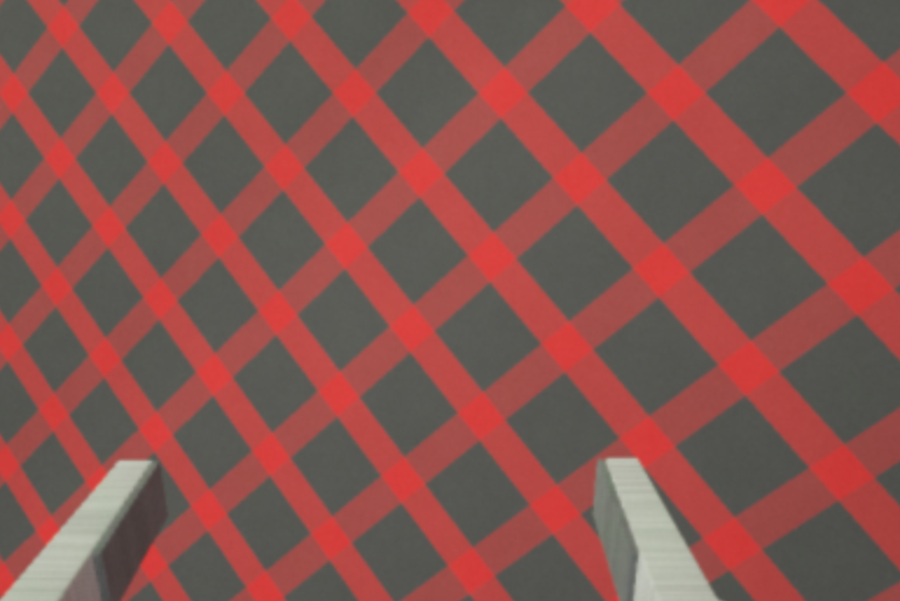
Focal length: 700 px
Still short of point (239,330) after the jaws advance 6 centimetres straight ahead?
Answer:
yes
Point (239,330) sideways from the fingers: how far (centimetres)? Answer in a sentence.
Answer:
Laterally, point (239,330) lies away from the gripper tips by 5.7 centimetres to the left.
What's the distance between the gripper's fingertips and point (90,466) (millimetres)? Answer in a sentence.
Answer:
The distance separating point (90,466) from the fingertips is 191 millimetres.
